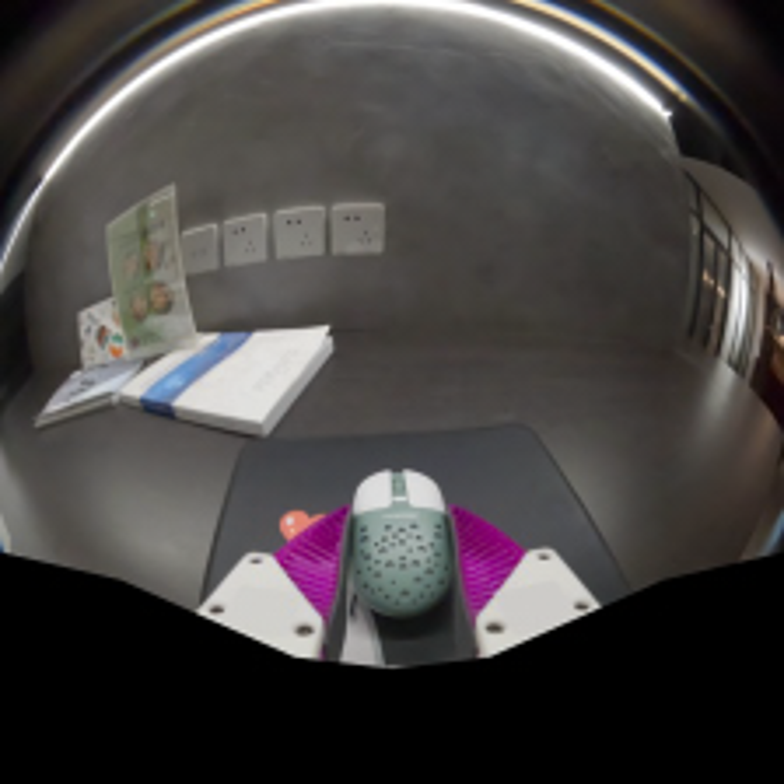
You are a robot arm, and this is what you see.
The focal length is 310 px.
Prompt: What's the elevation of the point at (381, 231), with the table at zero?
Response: 18.4 centimetres

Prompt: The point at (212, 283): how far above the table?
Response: 11.5 centimetres

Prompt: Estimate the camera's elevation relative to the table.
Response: 19.8 centimetres

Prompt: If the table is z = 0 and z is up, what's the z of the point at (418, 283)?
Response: 9.0 centimetres

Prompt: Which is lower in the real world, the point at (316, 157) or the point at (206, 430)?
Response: The point at (206, 430)

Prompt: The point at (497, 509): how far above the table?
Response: 0.0 centimetres

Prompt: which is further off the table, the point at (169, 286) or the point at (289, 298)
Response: The point at (169, 286)

